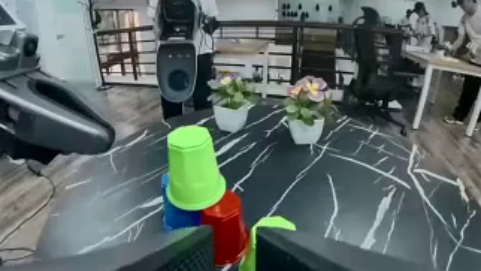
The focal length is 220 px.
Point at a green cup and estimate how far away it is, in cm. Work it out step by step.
Pixel: (197, 186)
Opposite edges: (169, 168), (218, 168)
Apparent size = 218 − 169 = 49 px
Physical size ≈ 5.4 cm
Distance = focal length × physical size ÷ apparent size = 220 × 5.4 ÷ 49 = 24.2 cm
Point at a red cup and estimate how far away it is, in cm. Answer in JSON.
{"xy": [230, 237], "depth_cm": 24.5}
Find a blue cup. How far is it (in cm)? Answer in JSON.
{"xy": [177, 217], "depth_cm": 28.7}
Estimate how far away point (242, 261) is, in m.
0.245
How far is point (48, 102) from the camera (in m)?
0.152
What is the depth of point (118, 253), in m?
0.071
